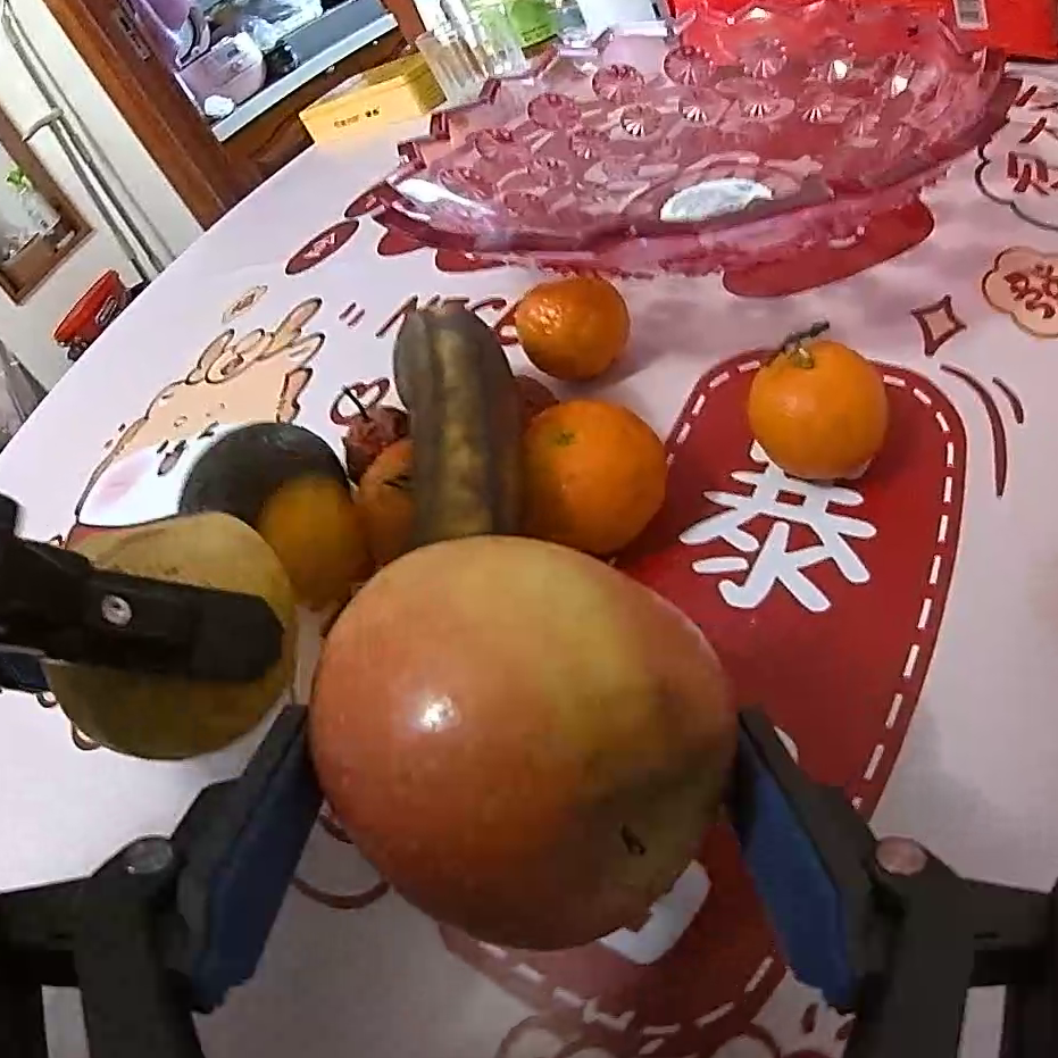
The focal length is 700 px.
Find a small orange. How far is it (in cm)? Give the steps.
Location: (573, 326)
Edge pixels: (522, 343), (628, 315)
Size in pixels = √((628 - 522)² + (343 - 315)²) = 110 px
Real size ≈ 3.9 cm
Distance from the camera = focal length · real size / size in pixels = 700 · 3.9 / 110 = 24.8 cm
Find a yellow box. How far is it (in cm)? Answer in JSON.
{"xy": [396, 91], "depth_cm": 58.4}
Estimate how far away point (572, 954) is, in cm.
13.6
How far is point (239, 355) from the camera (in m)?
0.393
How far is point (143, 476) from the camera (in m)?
0.354
